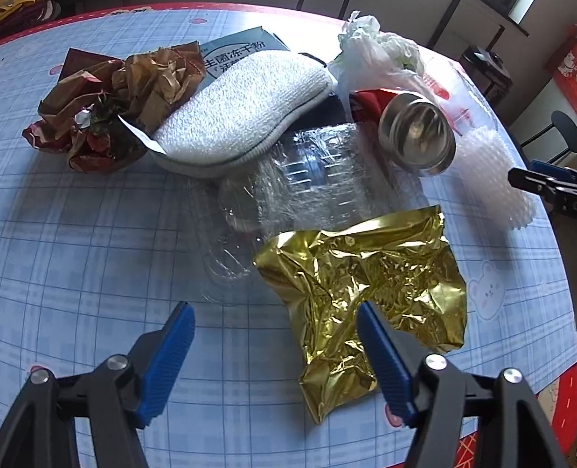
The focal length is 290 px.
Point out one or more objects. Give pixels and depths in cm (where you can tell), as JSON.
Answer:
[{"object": "crumpled gold foil wrapper", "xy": [370, 280], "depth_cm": 17.2}, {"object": "clear plastic bottle", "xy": [309, 176]}, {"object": "blue checked cloth", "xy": [44, 237], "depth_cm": 16.4}, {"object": "crumpled brown wrapper", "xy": [114, 106], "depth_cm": 17.0}, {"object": "white textured pouch", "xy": [244, 111], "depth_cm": 17.2}]

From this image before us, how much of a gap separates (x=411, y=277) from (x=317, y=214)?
76mm

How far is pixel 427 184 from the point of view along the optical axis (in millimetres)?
272

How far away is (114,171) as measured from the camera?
20.0 cm

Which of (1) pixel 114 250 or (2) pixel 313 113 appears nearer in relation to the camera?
(1) pixel 114 250

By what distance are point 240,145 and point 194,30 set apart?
0.311 m

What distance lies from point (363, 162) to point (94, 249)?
20.4 centimetres

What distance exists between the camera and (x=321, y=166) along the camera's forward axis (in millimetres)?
190

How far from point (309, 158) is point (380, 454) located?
0.718 ft

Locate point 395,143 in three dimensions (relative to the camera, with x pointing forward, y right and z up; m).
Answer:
(0.180, 0.074, 0.062)

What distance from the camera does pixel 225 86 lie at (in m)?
0.193

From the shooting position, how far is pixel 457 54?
3.629ft

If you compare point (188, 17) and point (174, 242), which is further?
point (188, 17)

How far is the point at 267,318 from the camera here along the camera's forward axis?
18.2cm

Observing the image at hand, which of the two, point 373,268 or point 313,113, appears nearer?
point 373,268

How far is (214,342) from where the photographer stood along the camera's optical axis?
168 millimetres

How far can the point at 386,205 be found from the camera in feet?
0.621

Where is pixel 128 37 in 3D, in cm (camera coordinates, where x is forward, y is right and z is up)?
(29.6, -23.1, 28.9)
